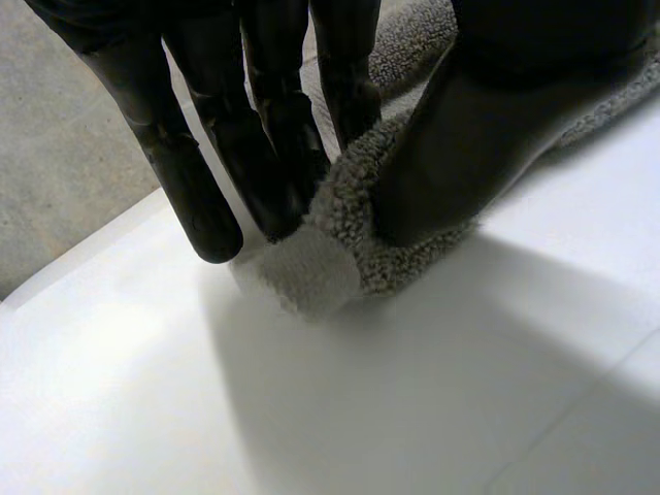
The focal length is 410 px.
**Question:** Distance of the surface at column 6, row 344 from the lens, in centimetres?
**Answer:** 32

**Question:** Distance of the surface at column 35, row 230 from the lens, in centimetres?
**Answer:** 50

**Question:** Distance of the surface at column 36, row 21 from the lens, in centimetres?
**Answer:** 44

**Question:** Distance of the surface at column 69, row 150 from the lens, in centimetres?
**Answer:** 49

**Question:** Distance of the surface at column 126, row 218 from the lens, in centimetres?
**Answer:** 50

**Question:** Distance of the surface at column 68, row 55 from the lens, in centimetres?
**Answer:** 46

